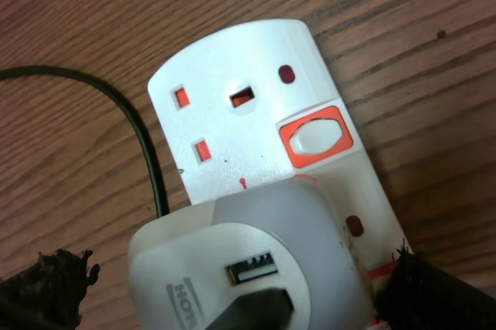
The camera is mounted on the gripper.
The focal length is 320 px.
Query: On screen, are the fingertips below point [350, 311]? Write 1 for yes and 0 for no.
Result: 0
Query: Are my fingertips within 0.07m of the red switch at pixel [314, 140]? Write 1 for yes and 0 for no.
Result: 1
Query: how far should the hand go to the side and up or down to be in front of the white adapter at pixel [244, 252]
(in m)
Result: right by 0.001 / up by 0.016
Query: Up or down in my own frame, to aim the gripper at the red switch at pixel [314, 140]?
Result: up
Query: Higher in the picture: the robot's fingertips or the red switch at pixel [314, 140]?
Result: the red switch at pixel [314, 140]
